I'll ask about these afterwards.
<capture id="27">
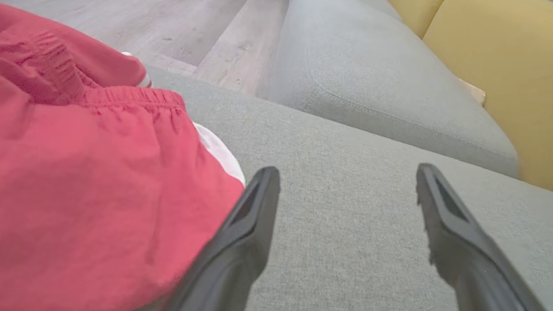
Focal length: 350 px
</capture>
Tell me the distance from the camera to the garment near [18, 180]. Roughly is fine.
Somewhere near 16 centimetres.
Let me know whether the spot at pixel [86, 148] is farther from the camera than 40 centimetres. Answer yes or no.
No
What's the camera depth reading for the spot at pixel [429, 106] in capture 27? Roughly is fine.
The depth is 70 centimetres.
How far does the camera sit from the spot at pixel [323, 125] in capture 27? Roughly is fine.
Roughly 44 centimetres from the viewpoint.
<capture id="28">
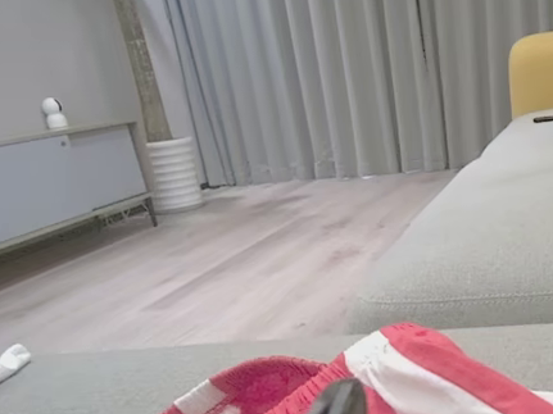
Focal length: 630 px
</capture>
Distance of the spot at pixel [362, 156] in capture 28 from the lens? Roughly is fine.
I'd estimate 416 centimetres.
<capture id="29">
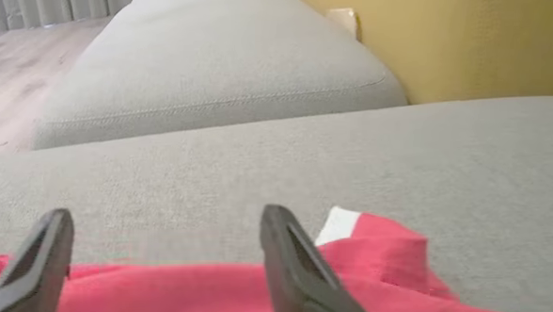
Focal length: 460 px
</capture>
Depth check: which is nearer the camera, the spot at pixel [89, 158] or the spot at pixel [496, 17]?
The spot at pixel [89, 158] is the nearer one.
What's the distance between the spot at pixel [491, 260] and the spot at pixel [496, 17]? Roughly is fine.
I get 41 centimetres.
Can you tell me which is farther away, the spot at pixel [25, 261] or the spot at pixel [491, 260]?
The spot at pixel [491, 260] is further away.
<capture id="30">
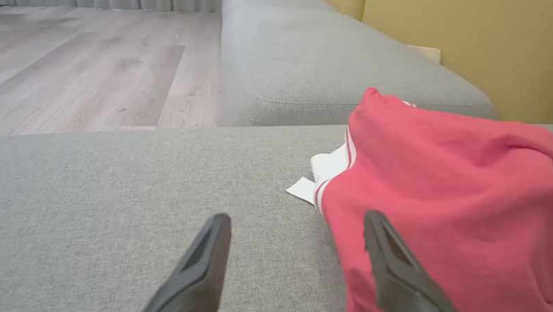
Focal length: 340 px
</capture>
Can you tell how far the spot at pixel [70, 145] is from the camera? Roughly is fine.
37 centimetres from the camera.
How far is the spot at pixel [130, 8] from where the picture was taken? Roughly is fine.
Depth: 347 centimetres.
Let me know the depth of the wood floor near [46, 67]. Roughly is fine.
Somewhere near 180 centimetres.
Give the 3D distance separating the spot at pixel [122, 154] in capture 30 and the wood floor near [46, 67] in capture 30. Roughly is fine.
Roughly 181 centimetres.
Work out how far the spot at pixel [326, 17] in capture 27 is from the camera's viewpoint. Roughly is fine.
About 102 centimetres from the camera.
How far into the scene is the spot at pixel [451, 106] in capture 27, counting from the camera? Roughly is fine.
Roughly 74 centimetres.
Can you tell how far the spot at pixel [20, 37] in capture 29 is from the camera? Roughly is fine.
Depth: 320 centimetres.
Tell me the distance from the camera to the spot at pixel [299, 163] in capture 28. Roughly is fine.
The camera is 434 centimetres from the spot at pixel [299, 163] in capture 28.
